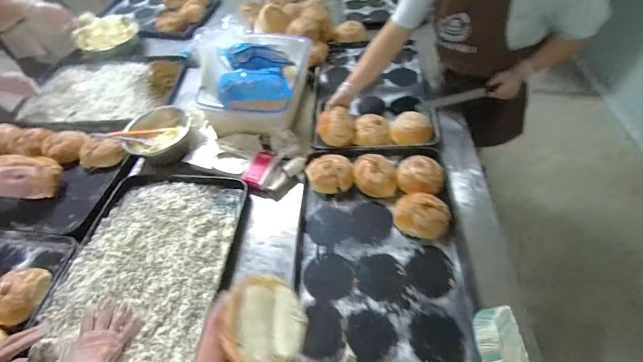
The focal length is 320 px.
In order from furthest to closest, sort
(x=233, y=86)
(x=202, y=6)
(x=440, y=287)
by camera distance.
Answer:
(x=202, y=6)
(x=233, y=86)
(x=440, y=287)

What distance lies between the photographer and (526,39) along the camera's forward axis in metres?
0.85

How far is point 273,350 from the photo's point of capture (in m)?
0.42

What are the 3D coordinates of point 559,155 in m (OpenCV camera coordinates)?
(1.307, -0.140, 1.742)

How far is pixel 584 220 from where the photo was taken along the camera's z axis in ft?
5.33

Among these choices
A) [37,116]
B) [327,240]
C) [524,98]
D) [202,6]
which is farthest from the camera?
[202,6]

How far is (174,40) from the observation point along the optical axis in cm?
142.5

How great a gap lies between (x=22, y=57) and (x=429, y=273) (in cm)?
178.9

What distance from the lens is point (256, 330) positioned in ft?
1.40

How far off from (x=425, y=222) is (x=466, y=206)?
14.4 centimetres

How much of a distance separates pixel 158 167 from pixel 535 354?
1.52 metres

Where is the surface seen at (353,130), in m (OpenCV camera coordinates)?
(0.096, -0.150, 0.947)

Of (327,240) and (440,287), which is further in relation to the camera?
(327,240)

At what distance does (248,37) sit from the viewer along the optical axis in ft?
3.64

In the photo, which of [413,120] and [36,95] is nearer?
[413,120]

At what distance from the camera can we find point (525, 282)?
136.2 cm

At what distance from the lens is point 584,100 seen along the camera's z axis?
1645mm

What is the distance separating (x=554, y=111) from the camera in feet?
5.67

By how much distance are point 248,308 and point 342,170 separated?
1.657 ft

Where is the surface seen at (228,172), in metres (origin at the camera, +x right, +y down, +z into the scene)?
(-0.268, -0.024, 0.914)

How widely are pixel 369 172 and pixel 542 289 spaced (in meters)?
1.03

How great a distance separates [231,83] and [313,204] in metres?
0.41

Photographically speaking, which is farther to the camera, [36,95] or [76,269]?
[36,95]
